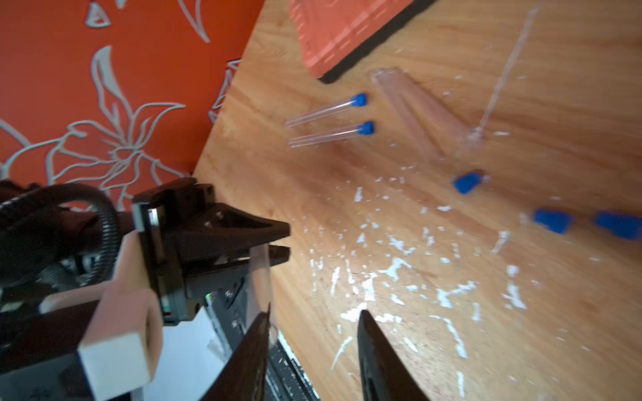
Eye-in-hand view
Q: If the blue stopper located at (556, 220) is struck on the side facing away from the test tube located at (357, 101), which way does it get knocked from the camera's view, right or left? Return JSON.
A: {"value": "left"}
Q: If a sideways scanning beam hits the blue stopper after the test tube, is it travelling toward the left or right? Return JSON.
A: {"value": "right"}
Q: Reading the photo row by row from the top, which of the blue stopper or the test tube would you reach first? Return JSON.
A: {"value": "the test tube"}
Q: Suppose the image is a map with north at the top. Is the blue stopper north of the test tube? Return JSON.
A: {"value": "no"}
